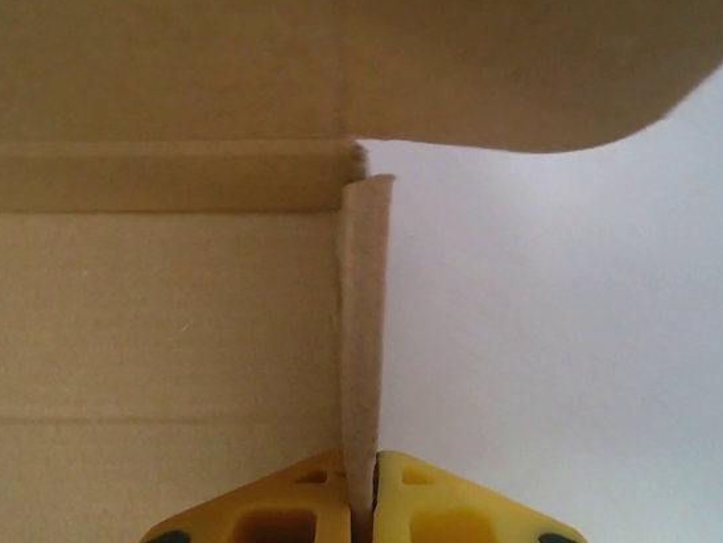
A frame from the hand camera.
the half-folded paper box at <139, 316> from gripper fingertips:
6 centimetres
